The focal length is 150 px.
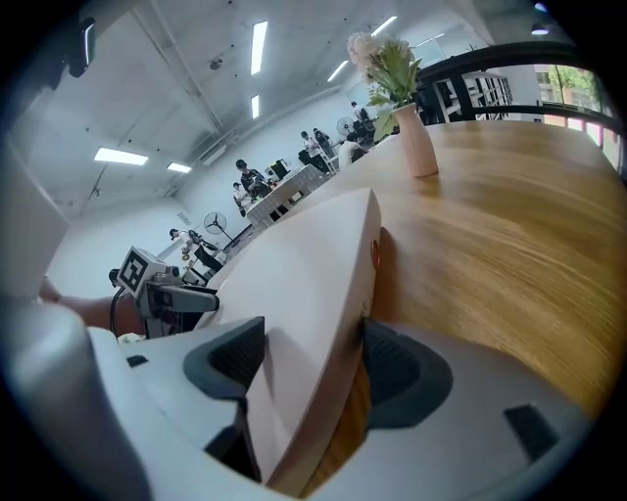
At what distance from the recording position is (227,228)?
5.10m

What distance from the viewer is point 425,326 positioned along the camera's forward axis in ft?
0.29

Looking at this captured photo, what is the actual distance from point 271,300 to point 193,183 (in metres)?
6.27

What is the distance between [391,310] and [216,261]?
4014mm

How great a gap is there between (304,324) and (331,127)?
663.8 centimetres

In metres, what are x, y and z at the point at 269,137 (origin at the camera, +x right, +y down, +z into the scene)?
(-1.474, -3.821, 4.363)

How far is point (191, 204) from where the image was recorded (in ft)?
14.45

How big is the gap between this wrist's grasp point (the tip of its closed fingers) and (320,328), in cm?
3.1

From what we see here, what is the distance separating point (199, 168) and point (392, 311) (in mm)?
6294

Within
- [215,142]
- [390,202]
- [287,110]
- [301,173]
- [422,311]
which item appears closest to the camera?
[422,311]

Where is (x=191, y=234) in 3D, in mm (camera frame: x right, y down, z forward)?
(-2831, -278, 2885)

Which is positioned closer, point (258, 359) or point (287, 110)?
point (258, 359)

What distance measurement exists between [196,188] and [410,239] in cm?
626.4

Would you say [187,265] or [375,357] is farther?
[187,265]

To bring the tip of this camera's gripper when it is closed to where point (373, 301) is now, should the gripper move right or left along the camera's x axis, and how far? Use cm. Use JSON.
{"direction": "right", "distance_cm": 6.7}

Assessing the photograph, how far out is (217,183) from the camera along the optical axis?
443.7 centimetres

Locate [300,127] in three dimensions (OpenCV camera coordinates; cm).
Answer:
(-42.4, -432.2, 448.9)

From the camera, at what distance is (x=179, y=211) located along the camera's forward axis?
4028 millimetres

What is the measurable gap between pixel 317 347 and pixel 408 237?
15.9 cm

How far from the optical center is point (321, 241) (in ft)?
0.42

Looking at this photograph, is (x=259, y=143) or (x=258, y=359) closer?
(x=258, y=359)

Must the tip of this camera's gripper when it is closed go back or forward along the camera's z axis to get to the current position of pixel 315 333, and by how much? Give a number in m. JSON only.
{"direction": "back", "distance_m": 0.029}

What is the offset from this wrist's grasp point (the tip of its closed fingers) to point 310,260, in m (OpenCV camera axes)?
(0.005, -0.041, 0.014)

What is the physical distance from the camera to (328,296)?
93 mm

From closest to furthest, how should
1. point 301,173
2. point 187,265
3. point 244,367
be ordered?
point 244,367 < point 301,173 < point 187,265

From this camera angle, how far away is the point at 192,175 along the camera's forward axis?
4070mm

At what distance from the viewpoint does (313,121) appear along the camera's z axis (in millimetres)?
4521
